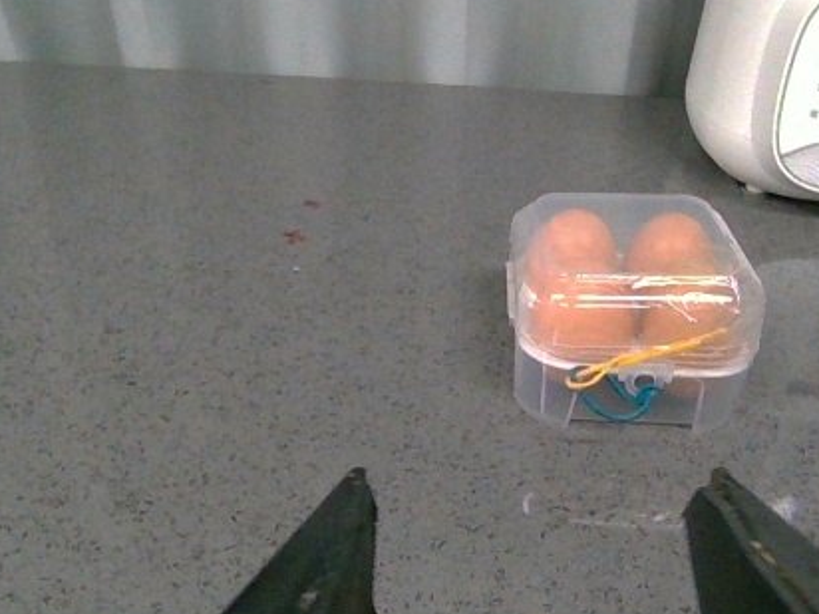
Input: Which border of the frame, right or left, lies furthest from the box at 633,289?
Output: left
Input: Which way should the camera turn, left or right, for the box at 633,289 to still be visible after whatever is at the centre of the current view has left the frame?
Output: right
